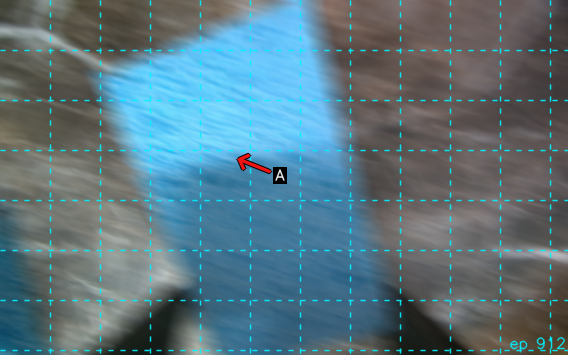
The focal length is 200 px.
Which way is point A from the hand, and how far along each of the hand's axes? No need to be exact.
left 2 cm, then up 6 cm, then forward 1 cm
